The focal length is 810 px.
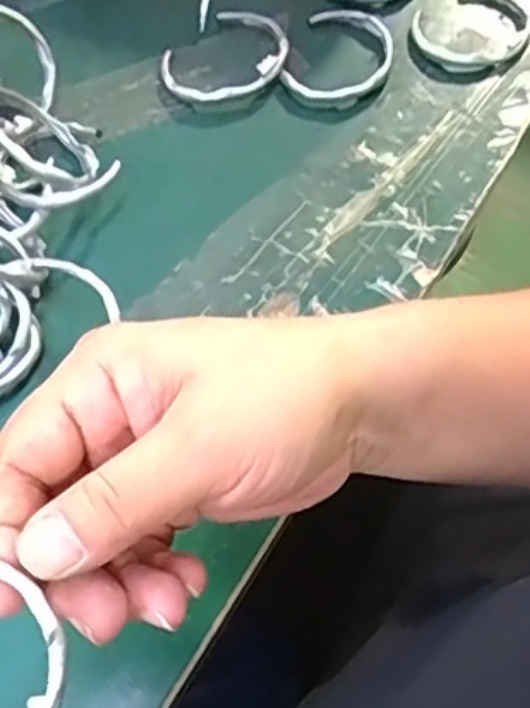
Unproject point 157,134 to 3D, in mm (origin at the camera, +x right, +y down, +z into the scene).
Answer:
(-52, -106, 395)

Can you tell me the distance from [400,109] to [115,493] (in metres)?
0.28

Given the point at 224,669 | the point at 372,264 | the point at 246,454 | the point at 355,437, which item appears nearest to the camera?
the point at 246,454

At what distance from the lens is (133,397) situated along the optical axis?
0.705 ft

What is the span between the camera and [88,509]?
0.20 meters

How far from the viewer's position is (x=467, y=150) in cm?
39.3

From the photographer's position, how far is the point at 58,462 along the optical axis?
214 millimetres

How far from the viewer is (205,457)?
201 millimetres

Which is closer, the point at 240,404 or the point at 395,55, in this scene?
the point at 240,404

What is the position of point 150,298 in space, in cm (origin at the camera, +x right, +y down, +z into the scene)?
(-4.9, -2.4, 34.8)

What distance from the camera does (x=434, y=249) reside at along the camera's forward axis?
0.36 meters

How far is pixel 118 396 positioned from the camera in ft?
0.71

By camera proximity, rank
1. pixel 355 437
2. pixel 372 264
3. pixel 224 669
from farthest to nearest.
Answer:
1. pixel 224 669
2. pixel 372 264
3. pixel 355 437

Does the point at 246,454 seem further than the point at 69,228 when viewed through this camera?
No

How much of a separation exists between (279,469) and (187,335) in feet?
0.14

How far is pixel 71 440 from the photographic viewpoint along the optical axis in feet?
0.70

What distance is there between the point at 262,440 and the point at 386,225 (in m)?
0.19

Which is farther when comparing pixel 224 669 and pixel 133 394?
pixel 224 669

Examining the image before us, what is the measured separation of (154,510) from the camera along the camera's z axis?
0.20 meters

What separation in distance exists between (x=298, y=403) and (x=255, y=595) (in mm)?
303

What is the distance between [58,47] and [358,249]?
0.19 metres

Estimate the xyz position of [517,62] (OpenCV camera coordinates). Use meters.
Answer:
(0.131, -0.151, 0.420)

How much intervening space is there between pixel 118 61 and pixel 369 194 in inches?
5.96
